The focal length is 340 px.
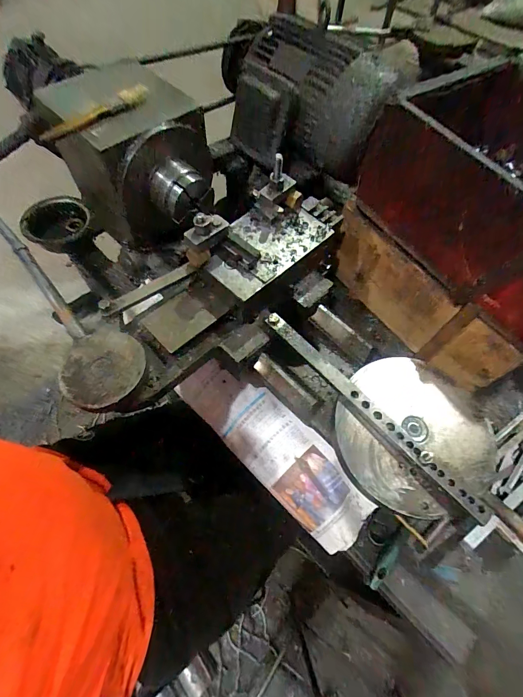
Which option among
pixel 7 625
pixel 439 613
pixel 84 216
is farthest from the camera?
pixel 84 216

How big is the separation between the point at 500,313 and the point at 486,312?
0.054ft

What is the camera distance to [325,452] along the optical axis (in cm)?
49.8

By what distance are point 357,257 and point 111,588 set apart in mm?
613

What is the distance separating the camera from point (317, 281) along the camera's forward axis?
1.712ft

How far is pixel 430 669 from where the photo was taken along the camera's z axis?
93.9 cm

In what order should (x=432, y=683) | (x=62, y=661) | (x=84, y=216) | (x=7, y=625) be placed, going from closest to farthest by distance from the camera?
(x=7, y=625) < (x=62, y=661) < (x=84, y=216) < (x=432, y=683)

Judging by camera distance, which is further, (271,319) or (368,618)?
(368,618)

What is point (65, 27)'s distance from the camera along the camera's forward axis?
1.571 feet

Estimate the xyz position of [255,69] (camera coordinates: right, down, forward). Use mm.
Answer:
(-9, -434, 535)

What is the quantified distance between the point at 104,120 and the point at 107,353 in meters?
0.330

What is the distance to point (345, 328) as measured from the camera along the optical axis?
499mm

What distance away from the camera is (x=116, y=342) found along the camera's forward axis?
0.426m

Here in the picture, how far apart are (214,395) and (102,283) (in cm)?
37.7

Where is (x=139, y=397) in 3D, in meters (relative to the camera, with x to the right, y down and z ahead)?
(-0.151, 0.061, 0.427)

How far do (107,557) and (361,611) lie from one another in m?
1.024

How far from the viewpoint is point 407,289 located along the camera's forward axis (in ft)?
1.858

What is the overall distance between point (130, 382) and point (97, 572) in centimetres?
18.6

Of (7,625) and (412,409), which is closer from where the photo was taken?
(7,625)

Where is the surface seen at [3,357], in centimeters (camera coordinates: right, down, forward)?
(-103.1, 3.5, 137.7)

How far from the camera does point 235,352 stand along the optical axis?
0.459 meters

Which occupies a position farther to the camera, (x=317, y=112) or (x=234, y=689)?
(x=234, y=689)

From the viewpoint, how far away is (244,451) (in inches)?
21.13
